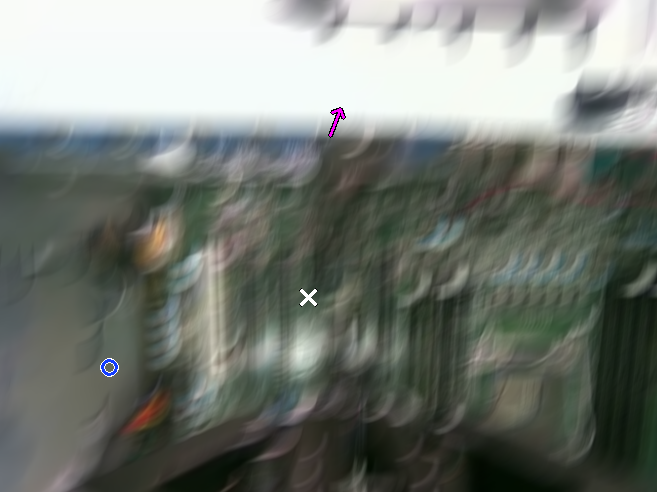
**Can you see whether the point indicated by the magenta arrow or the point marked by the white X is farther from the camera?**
The point marked by the white X.

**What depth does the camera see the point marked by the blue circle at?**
About 20.4 centimeters.

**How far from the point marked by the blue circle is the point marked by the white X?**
About 11.3 centimeters.

